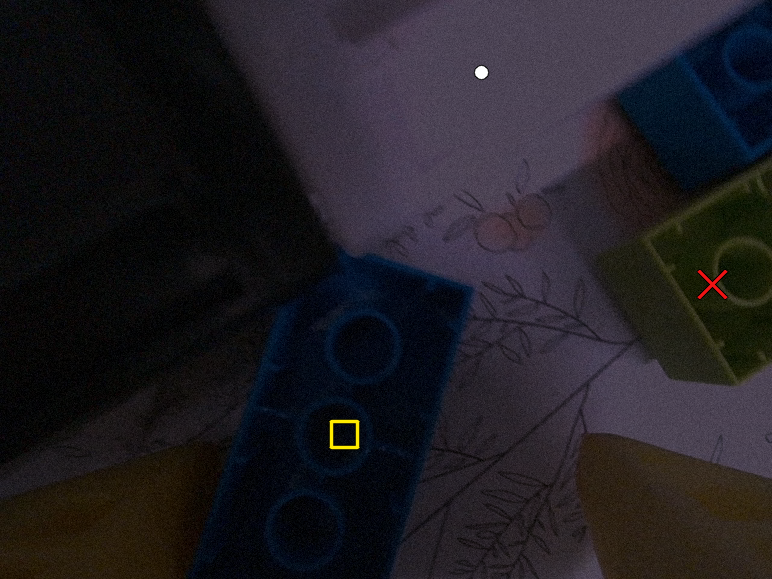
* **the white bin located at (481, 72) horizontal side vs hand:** right
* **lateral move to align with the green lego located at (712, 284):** right by 5.8 cm
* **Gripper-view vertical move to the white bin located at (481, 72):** up
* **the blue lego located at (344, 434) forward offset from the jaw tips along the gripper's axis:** 0.5 cm
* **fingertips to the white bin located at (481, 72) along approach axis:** 0.7 cm
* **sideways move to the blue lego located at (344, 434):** left by 1.1 cm
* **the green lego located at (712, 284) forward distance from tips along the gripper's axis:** 0.9 cm
